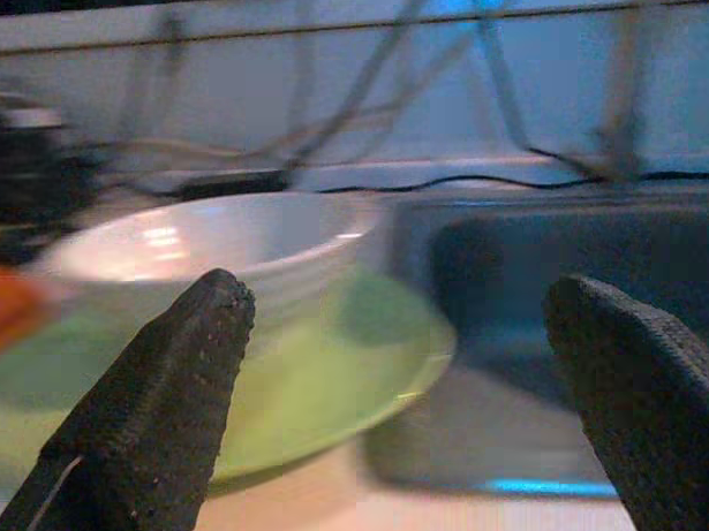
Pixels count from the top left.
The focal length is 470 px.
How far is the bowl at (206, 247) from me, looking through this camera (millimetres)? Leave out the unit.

298

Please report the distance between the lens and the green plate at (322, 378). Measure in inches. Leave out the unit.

9.0

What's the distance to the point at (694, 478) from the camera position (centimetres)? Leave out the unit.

6.0

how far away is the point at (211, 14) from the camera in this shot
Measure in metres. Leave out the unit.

0.542

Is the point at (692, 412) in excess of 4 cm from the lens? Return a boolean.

true

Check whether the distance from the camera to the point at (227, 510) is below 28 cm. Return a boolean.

true

